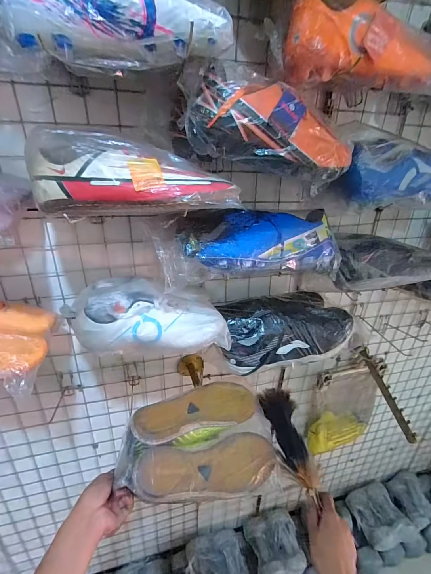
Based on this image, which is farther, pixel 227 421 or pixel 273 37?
pixel 227 421

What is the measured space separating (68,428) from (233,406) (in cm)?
46.6

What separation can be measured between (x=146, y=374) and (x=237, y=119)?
2.012 feet

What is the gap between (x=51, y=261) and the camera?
560mm

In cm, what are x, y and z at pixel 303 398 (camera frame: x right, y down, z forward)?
(28.7, 36.4, 93.3)

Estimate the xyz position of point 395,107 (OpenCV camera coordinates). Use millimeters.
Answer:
(371, -371, 592)

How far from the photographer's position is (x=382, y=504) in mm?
1226

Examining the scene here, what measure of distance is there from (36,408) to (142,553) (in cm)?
82.8

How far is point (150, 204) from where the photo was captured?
1.238 feet

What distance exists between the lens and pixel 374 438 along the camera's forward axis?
1202 mm

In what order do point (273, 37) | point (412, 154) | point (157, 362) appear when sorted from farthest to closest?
point (157, 362) > point (412, 154) > point (273, 37)

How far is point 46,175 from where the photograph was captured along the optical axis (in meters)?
0.37

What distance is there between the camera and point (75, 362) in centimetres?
67.5

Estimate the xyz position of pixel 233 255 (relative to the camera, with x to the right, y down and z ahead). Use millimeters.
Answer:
(28, -49, 445)

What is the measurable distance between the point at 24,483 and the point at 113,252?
0.73m

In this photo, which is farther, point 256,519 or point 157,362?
point 256,519

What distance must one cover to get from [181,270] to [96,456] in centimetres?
69.8

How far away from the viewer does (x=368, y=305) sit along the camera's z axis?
0.84 meters

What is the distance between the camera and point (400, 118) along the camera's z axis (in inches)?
23.87

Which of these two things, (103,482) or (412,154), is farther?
(412,154)

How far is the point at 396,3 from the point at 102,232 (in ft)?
2.23

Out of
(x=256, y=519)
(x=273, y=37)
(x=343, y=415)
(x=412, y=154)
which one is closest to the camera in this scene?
(x=273, y=37)

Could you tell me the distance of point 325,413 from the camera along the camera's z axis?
95.7cm
